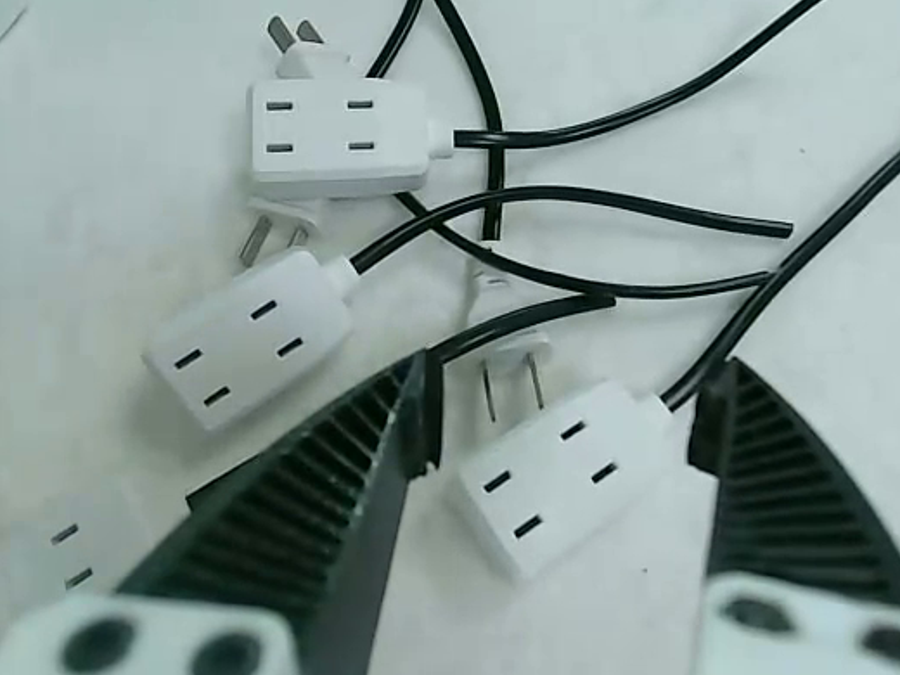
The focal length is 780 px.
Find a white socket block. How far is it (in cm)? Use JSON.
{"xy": [552, 471], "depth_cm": 18.3}
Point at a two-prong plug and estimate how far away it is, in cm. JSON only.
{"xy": [520, 345], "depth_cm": 20.5}
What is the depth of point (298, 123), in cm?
21.2
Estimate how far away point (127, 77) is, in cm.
26.5
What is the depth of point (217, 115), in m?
0.256
